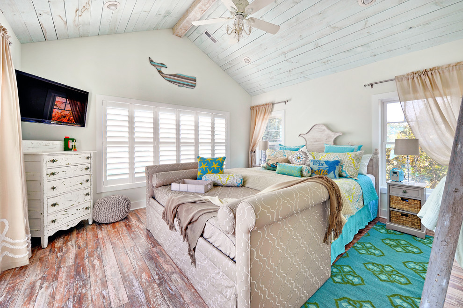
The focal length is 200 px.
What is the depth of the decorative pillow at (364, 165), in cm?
299.8
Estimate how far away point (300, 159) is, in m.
3.121
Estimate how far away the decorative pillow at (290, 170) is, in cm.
282.6
